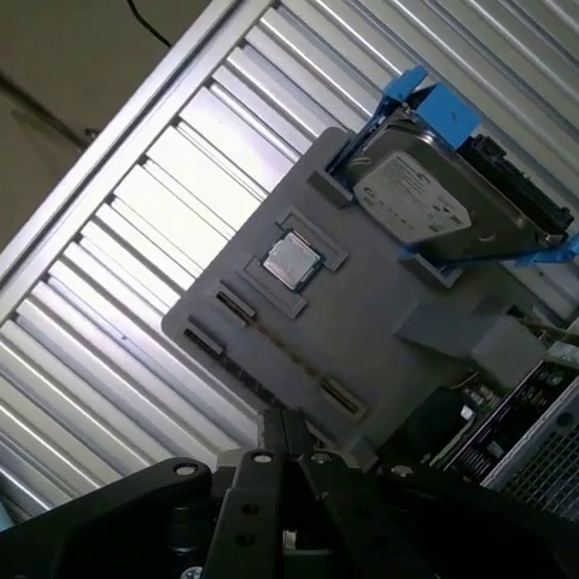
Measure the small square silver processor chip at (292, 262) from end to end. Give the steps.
Actual size ≈ 3.6 cm
Edges: (274, 245), (309, 278)
Size in pixels = √((309 − 274)² + (278 − 245)²) = 48 px
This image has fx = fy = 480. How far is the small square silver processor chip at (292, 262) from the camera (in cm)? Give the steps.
Depth = focal length × actual size ÷ size in pixels = 480 × 3.6 ÷ 48 = 36.0 cm
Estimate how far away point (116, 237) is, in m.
0.372
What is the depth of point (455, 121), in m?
0.213
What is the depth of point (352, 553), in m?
0.074
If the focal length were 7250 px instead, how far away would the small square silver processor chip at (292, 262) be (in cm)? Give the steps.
Depth = focal length × actual size ÷ size in pixels = 7250 × 3.6 ÷ 48 = 543.8 cm
